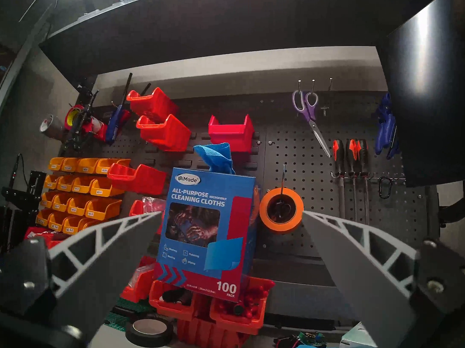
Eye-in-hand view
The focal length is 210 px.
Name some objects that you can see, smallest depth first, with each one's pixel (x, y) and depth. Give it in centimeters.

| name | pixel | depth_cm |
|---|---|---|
| blue cloth | [218, 156] | 45.2 |
| orange tape roll | [282, 215] | 53.4 |
| screwdriver | [362, 148] | 53.8 |
| red plastic bin | [239, 137] | 53.9 |
| screwdriver | [351, 151] | 54.3 |
| purple scissors | [307, 109] | 54.9 |
| screwdriver | [338, 148] | 55.6 |
| red plastic bin | [145, 179] | 58.2 |
| red plastic bin | [171, 135] | 60.6 |
| red plastic bin | [157, 106] | 64.7 |
| yellow plastic bin | [104, 209] | 68.8 |
| yellow plastic bin | [103, 187] | 69.6 |
| yellow plastic bin | [42, 217] | 69.8 |
| yellow plastic bin | [77, 205] | 69.9 |
| yellow plastic bin | [103, 164] | 70.6 |
| yellow plastic bin | [86, 165] | 71.3 |
| yellow plastic bin | [60, 201] | 71.7 |
| yellow plastic bin | [65, 183] | 72.4 |
| yellow plastic bin | [69, 164] | 74.2 |

